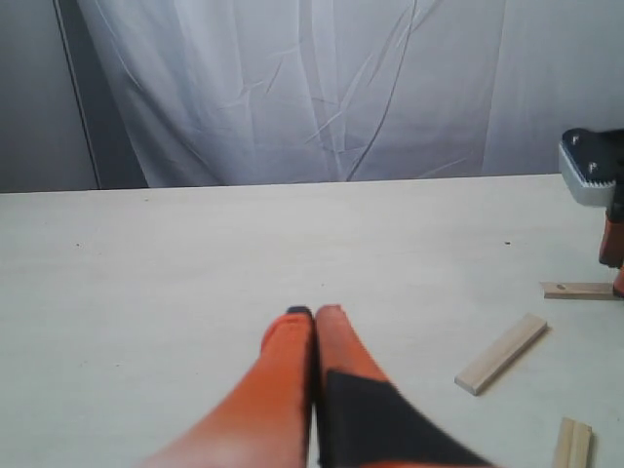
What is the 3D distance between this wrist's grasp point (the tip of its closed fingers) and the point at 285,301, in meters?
0.34

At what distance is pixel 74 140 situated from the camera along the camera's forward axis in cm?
101.5

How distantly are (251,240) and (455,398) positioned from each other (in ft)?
0.95

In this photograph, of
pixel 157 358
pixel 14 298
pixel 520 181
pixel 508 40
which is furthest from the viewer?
pixel 508 40

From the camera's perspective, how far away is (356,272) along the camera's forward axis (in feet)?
1.63

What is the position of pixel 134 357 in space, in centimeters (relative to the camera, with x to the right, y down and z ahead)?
(-14.4, 11.8, 39.5)

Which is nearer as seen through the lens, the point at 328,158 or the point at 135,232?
the point at 135,232

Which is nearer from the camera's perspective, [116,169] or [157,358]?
[157,358]

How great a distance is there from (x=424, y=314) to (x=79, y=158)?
0.87 metres

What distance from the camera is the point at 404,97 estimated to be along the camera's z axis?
803mm

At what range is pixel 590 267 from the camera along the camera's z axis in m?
0.50

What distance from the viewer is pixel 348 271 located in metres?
0.50

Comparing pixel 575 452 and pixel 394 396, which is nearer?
pixel 394 396

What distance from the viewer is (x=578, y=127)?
833 mm

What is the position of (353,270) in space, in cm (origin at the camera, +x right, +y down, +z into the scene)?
(4.5, 6.1, 50.1)

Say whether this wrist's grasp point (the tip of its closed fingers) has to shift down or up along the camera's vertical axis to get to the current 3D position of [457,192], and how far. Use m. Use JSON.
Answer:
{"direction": "up", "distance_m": 0.060}

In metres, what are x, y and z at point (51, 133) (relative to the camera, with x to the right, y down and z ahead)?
(-0.511, -0.157, 0.957)

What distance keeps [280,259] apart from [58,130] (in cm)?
68.8

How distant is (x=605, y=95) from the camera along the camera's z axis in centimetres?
80.6

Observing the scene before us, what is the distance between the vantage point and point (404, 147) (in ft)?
2.78

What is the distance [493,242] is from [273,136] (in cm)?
43.4

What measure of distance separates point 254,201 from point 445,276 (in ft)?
0.93

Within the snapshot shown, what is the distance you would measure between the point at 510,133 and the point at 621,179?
19.83 inches

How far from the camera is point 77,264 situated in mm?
521

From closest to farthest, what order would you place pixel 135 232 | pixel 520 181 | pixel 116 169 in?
pixel 135 232, pixel 520 181, pixel 116 169

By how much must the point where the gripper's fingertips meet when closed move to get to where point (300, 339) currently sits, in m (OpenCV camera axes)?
(-0.004, -0.006, -0.023)

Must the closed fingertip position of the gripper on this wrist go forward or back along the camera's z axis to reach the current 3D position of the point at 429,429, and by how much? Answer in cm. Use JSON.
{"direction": "back", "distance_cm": 5.0}
